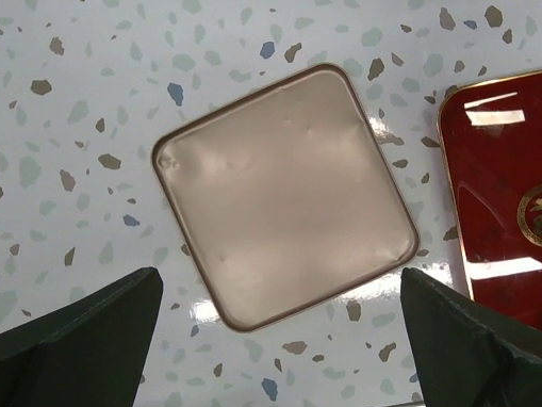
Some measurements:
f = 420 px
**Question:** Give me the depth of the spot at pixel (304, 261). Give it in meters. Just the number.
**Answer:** 0.360

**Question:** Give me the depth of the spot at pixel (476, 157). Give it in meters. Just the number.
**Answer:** 0.343

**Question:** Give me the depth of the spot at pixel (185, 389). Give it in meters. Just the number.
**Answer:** 0.374

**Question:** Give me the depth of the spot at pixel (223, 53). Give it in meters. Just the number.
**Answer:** 0.367

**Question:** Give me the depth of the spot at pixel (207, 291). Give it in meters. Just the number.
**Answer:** 0.370

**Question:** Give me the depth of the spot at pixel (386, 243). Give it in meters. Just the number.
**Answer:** 0.352

